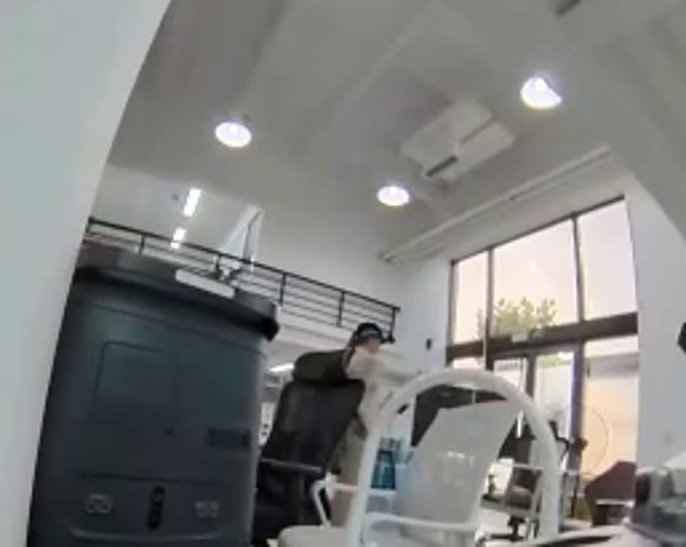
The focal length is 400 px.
Depth of point (x=503, y=294) from the viewer?
Answer:
It's about 6.34 metres away.
Let me know the depth of point (x=391, y=150).
Answer:
Looks like 6.11 metres.
is point (x=204, y=153) further away than 8 metres from cam
(Y/N)
Answer:
N
Range to point (x=489, y=302)?
Answer:
Roughly 6.45 metres from the viewpoint.
Need depth of point (x=484, y=286) from the camera.
Answer:
Somewhere near 6.65 metres.
What's the depth of point (x=190, y=502) in this frame?
Answer:
Estimated at 0.67 metres.
Quick check: how far is point (x=254, y=105) from point (x=489, y=302)?
Answer:
The distance is about 4.53 metres.
From where this photo was taken, how far away is point (x=254, y=105)?
Answer:
That's 5.57 metres.
